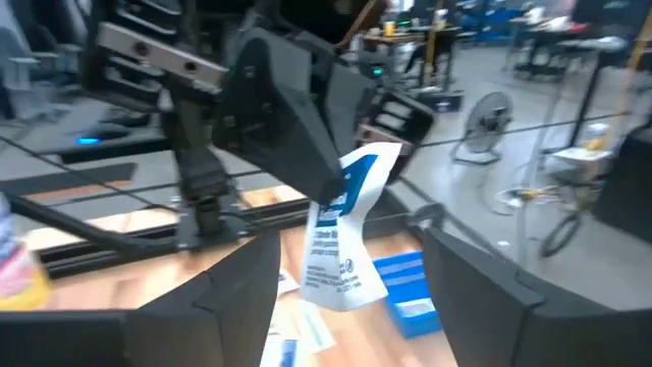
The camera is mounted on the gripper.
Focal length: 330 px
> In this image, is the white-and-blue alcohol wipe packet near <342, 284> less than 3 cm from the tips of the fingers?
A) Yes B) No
A
